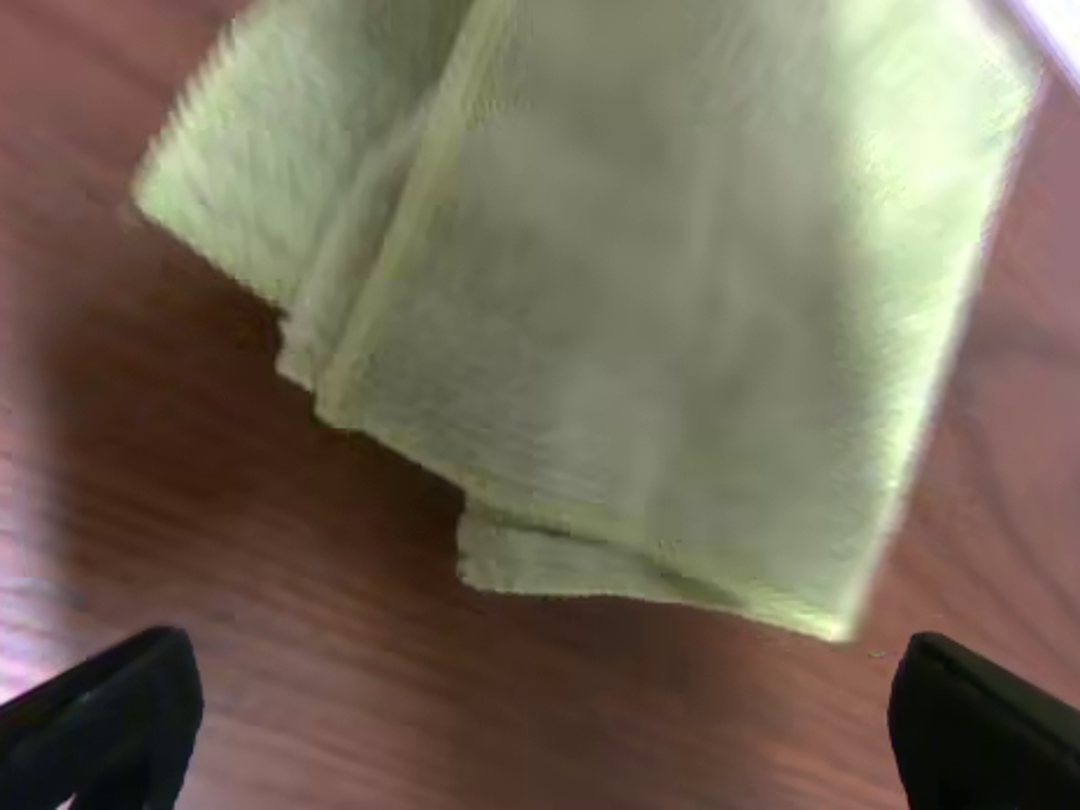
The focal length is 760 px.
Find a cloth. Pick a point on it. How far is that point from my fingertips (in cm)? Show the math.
Where the fingertips would meet: pixel (532, 669), depth ≈ 9.5 cm
Cloth: pixel (597, 205), depth ≈ 12.4 cm
Ahead = object depth - fingertip depth = 12.4 - 9.5 = 2.9 cm
Right of the fingertips ≈ 1.0 cm
Down from the fingertips ≈ -6.6 cm
Straight-line distance = √(ahead² + right² + down²) = √(2.9² + 1.0² + (-6.6)²) = 7.3 cm
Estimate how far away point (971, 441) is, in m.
0.21
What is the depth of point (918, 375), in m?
0.15
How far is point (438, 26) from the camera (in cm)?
13.4
